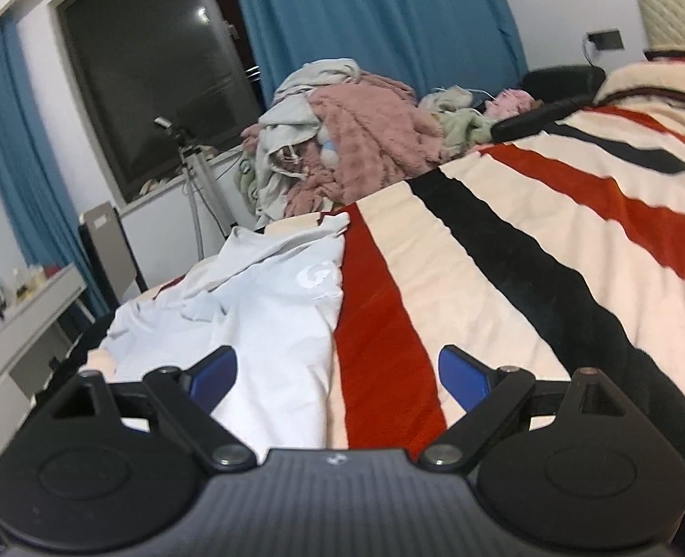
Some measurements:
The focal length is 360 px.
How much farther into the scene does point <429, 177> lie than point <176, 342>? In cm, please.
23.0 centimeters.
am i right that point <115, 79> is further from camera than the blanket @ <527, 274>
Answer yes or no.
Yes.
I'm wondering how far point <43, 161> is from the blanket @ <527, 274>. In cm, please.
232.2 centimeters.
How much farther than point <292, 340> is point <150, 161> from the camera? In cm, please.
135.4 centimeters.
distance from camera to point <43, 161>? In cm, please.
146.0 centimeters.
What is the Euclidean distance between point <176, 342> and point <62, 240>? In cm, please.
175.2 centimeters.
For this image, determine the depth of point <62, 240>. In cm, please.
162.5 centimeters.
